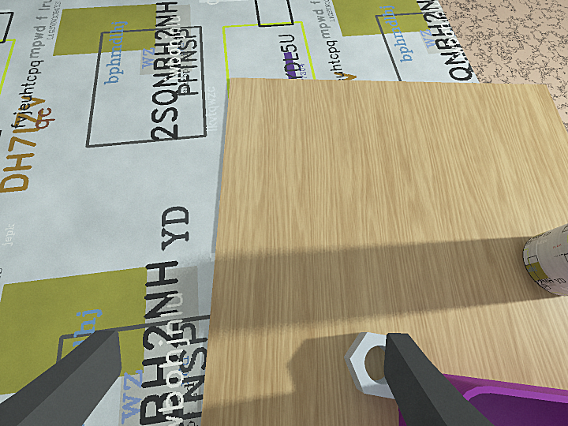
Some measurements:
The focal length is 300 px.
In this image, the depth of the point at (297,110) is roughly 31.2 centimetres.
From where the picture was taken, the nut at (358,368) is about 20.4 centimetres away.
Looking at the point at (359,225) and the point at (529,79), the one further back is the point at (529,79).
The distance between the camera and the point at (545,308) comes out to 24.3 centimetres.
